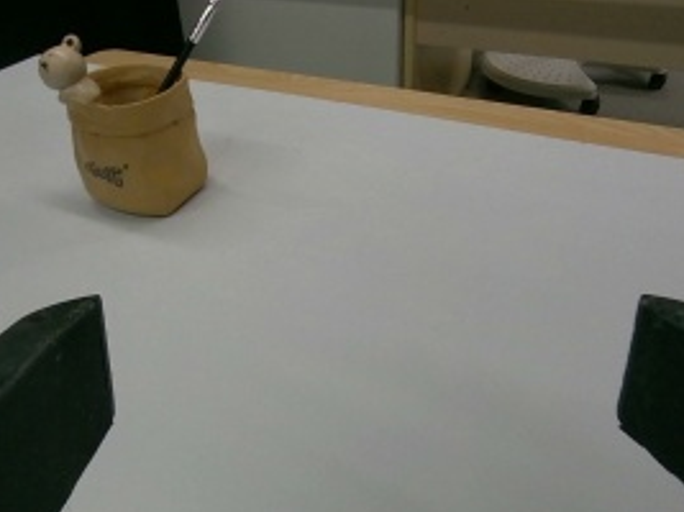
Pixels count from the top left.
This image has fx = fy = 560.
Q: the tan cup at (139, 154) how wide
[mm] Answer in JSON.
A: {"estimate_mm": 78}
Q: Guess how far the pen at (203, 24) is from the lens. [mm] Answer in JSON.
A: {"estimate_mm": 342}
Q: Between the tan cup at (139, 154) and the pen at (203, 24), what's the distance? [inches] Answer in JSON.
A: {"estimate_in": 3.6}
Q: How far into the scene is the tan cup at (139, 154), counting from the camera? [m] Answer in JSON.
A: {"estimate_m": 0.334}
